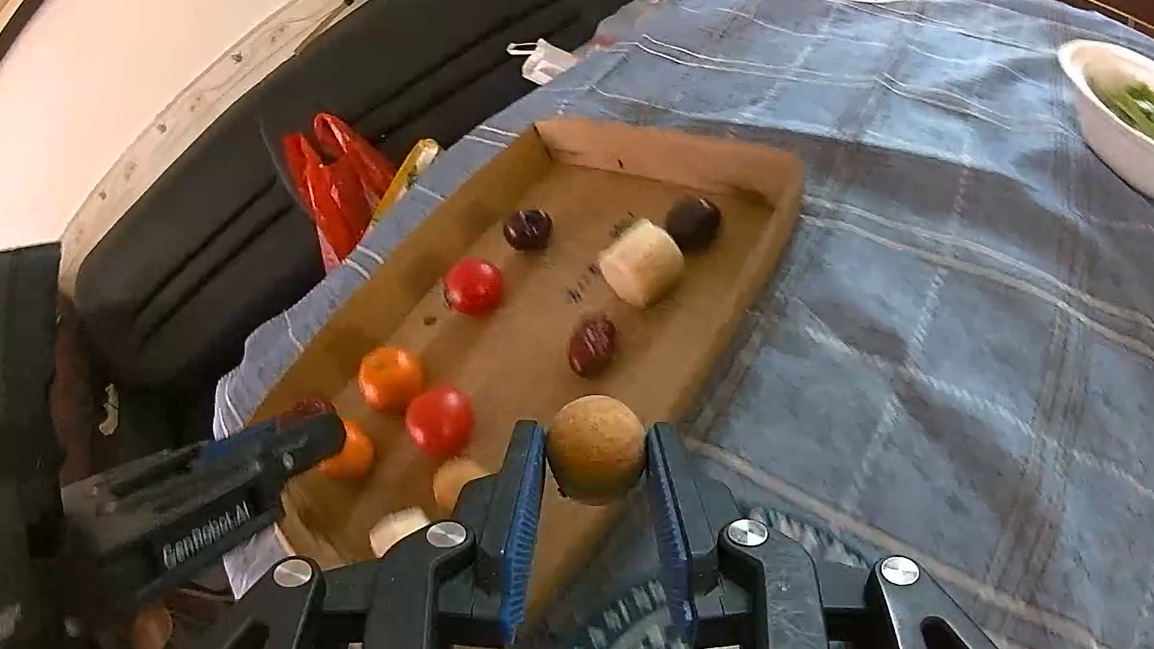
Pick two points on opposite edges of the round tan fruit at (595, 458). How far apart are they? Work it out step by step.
Real span ~ 2.6 cm
Opposite edges: (595, 395), (595, 505)
Apparent span = 505 - 395 = 110 px
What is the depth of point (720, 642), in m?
0.067
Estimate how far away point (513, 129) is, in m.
0.420
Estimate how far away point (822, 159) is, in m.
0.283
